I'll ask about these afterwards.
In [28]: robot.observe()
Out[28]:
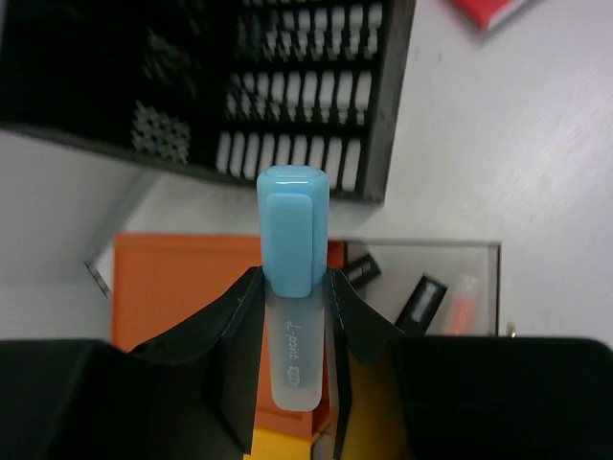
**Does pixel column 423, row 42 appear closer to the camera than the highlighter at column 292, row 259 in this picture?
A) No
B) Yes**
A

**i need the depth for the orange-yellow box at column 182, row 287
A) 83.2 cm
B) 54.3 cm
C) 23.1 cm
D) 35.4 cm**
D

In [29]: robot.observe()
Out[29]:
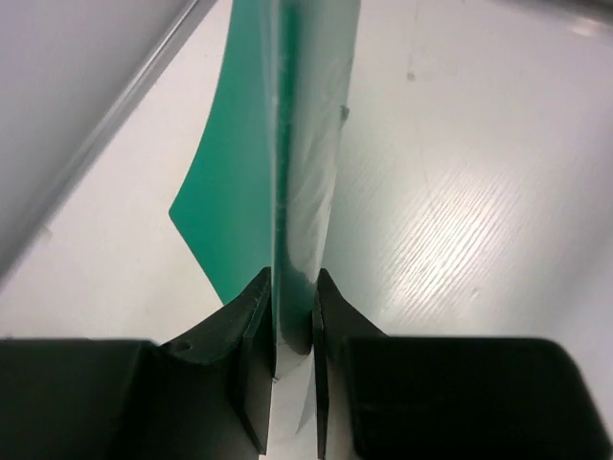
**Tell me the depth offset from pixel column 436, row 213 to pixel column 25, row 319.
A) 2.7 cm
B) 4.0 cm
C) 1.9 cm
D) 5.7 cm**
D

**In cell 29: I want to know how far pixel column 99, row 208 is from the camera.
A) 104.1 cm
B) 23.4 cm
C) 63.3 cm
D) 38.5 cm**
D

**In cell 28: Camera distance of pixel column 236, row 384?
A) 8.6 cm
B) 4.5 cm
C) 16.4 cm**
A

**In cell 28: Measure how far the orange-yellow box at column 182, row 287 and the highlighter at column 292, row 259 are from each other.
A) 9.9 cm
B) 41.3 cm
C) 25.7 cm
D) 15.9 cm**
C

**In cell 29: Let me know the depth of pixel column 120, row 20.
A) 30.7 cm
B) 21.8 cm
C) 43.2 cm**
C

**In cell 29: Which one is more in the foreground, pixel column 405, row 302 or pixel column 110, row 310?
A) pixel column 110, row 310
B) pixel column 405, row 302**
B

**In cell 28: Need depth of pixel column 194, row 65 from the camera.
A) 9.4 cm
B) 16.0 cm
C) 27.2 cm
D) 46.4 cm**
D

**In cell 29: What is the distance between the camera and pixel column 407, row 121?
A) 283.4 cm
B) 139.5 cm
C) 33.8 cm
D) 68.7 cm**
C

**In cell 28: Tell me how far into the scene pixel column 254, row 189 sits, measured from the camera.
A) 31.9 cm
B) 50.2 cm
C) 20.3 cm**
B

